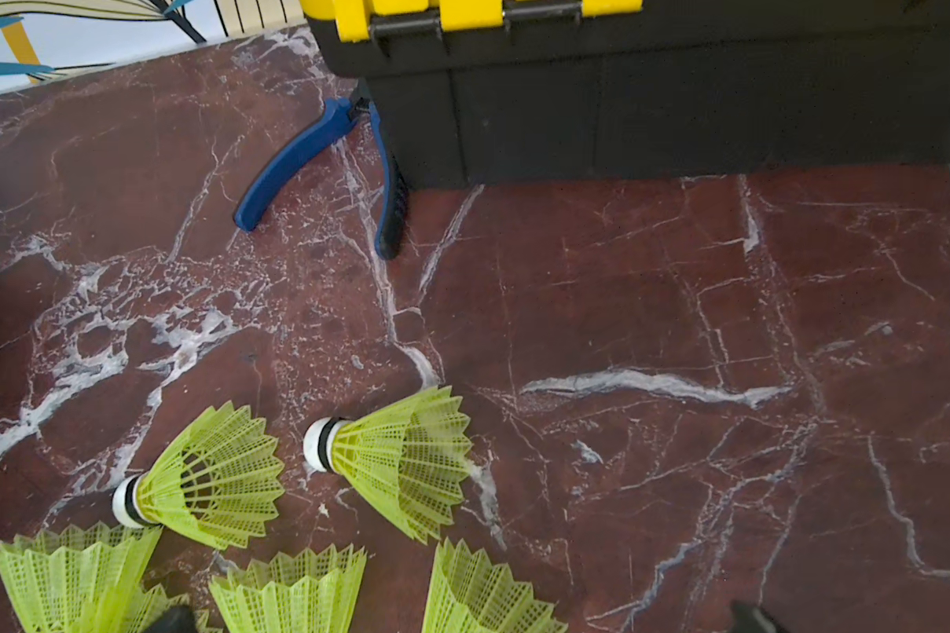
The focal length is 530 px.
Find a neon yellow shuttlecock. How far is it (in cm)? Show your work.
Position in the image: (207, 491)
Edge pixels: (169, 444), (249, 538)
Apparent size = sqrt((249 - 169)**2 + (538 - 444)**2) = 123 px
Physical size ~ 5.8 cm
Distance = focal length * physical size / apparent size = 530 * 5.8 / 123 = 25.0 cm
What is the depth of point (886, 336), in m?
0.264
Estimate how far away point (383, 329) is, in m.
0.310
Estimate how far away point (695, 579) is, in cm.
23.5
